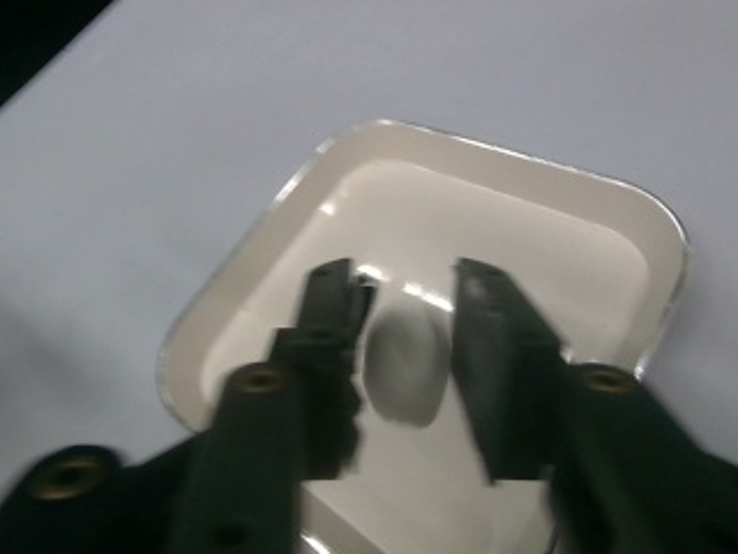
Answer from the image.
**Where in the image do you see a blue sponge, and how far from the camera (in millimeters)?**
No blue sponge in view

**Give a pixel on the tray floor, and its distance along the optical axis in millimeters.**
<561, 257>, 183 millimetres

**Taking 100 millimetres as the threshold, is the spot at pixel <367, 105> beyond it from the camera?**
Yes

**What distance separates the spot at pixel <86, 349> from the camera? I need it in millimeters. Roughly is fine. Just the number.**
229

